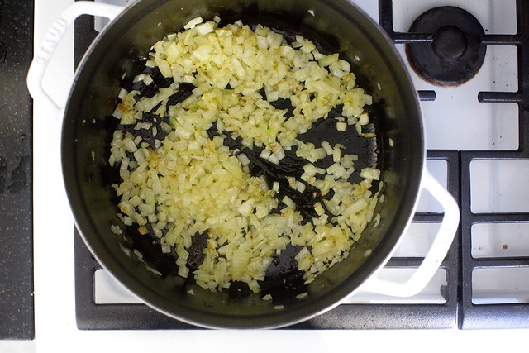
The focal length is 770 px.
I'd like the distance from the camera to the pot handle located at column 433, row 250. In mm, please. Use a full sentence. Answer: Relative to the camera, the pot handle located at column 433, row 250 sits at a depth of 585 millimeters.
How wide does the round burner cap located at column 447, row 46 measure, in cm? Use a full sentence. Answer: The round burner cap located at column 447, row 46 has a width of 6.5 centimeters.
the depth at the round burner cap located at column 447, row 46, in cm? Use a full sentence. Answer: The camera is separated from the round burner cap located at column 447, row 46 by 62.2 centimeters.
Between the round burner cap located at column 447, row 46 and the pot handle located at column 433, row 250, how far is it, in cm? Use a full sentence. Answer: distance from the pot handle located at column 433, row 250 to the round burner cap located at column 447, row 46 is roughly 16.6 centimeters
